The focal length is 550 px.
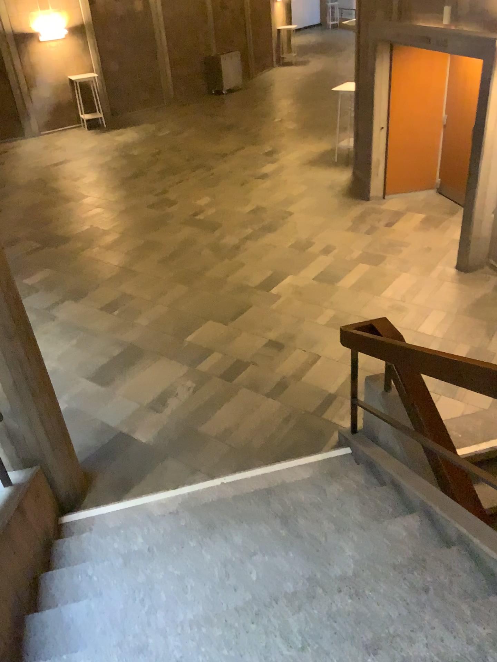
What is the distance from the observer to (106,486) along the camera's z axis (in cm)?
375

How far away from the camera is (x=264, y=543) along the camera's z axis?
2734 millimetres

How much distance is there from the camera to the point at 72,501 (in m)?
3.52

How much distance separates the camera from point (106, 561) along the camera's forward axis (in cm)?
283

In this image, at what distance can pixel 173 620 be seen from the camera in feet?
7.41

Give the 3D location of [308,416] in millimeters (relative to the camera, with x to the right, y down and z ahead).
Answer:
(466, 711, 4223)

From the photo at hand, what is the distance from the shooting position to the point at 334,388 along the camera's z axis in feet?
14.7

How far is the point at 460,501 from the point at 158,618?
1617 mm

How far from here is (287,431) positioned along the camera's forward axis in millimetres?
4098

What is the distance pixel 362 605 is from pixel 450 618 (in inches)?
12.7

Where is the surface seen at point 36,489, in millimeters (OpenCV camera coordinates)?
(-1199, 938, 3123)

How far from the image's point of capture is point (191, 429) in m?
4.24

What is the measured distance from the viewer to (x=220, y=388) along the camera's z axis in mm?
4664

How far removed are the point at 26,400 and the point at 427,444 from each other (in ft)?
7.45

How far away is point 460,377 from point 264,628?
1241 mm

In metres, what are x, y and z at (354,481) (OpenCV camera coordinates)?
(0.63, 0.92, 3.22)

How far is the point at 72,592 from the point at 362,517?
4.78 ft

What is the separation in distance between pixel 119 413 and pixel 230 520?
5.67 feet
